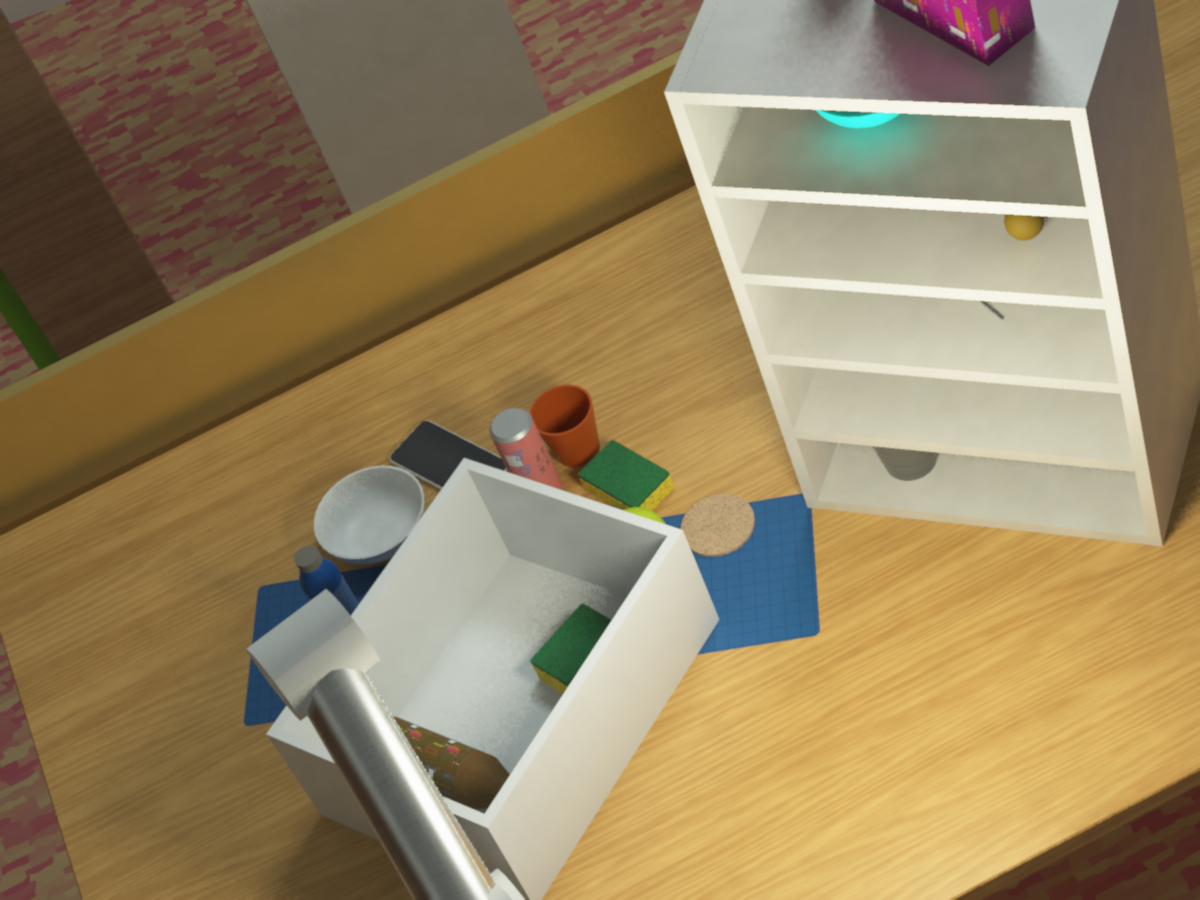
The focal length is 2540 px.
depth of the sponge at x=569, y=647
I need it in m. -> 2.86
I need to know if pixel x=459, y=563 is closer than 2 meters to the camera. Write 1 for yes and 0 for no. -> 0
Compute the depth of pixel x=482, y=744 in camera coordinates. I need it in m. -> 2.86
